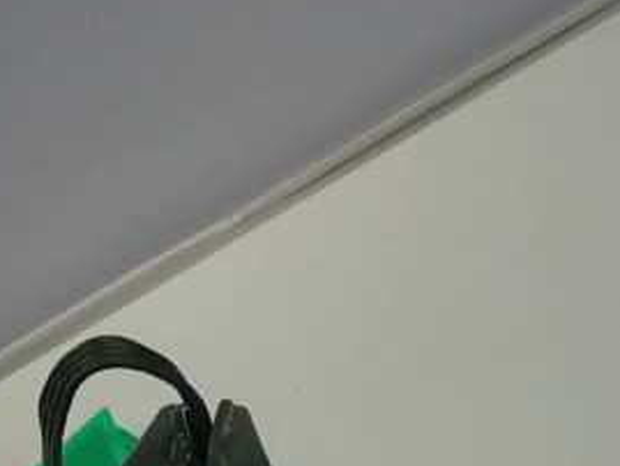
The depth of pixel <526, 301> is 66.9 centimeters.
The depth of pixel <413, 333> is 70.4 centimeters.
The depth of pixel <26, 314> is 94.9 centimeters.
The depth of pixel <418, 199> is 78.4 centimeters.
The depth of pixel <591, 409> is 59.6 centimeters.
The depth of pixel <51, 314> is 95.6 centimeters.
